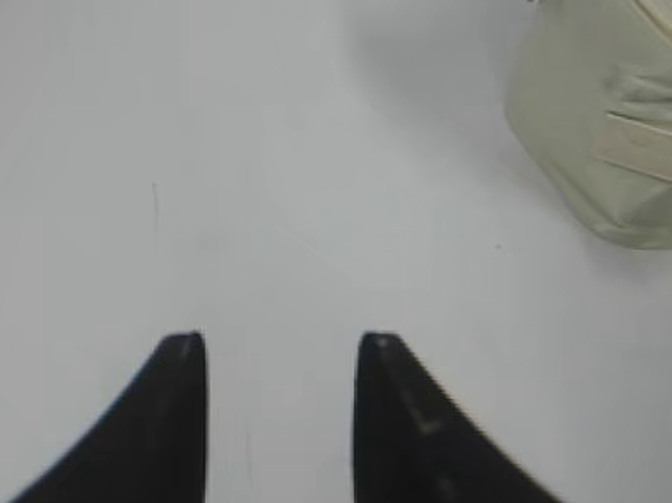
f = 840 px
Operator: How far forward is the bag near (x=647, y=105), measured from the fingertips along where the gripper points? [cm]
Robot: The bag near (x=647, y=105) is 29.7 centimeters ahead.
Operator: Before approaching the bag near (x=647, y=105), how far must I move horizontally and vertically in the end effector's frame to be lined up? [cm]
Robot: It's 18.3 centimeters right and 4.7 centimeters down.
